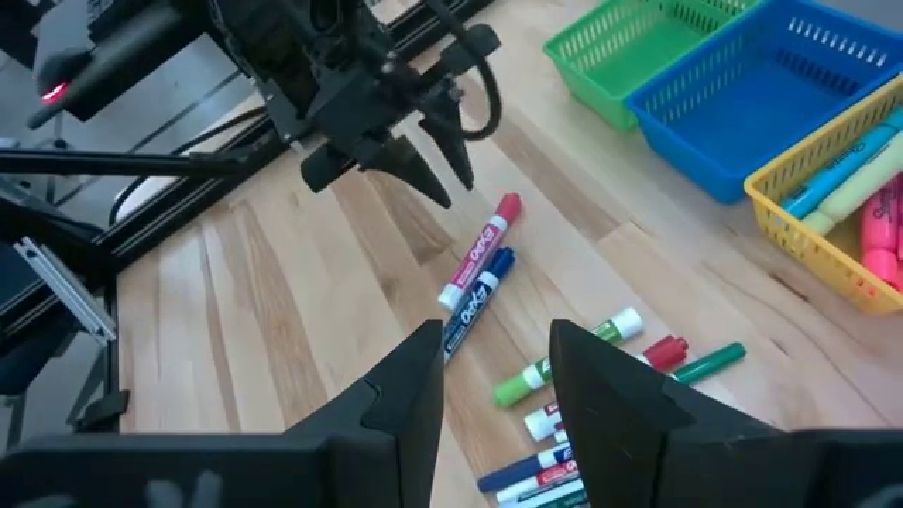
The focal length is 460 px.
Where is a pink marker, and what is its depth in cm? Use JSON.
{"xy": [487, 242], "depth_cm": 40.0}
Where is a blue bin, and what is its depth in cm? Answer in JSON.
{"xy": [800, 58], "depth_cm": 36.8}
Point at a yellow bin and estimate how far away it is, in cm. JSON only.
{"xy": [828, 254], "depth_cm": 26.7}
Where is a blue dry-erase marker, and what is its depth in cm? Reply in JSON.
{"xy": [474, 301], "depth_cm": 37.7}
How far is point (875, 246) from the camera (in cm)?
27.7
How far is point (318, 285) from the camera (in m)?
0.470
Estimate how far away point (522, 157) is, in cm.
45.2
